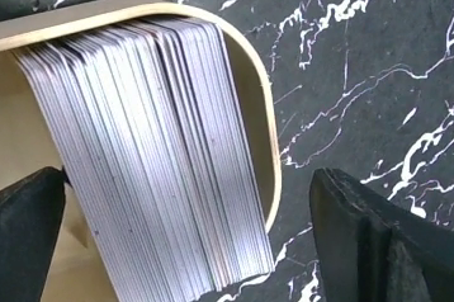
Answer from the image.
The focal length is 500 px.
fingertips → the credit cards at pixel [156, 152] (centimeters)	2
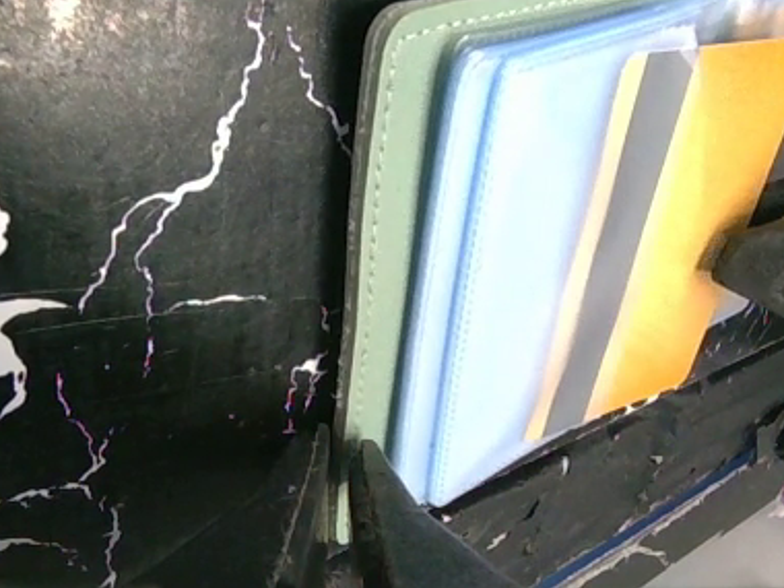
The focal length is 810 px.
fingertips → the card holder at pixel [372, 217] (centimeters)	5
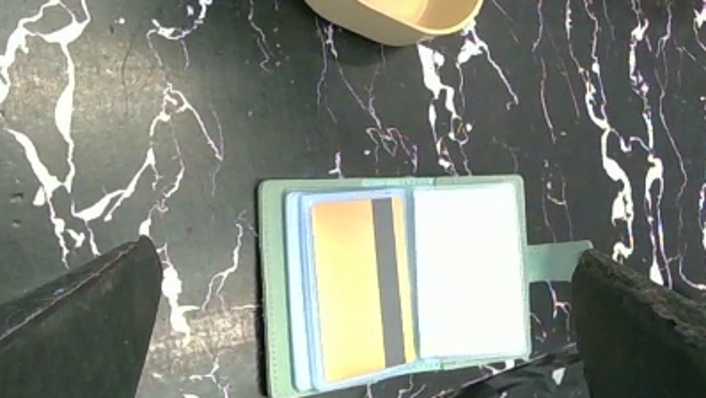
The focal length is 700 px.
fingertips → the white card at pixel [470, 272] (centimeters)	24
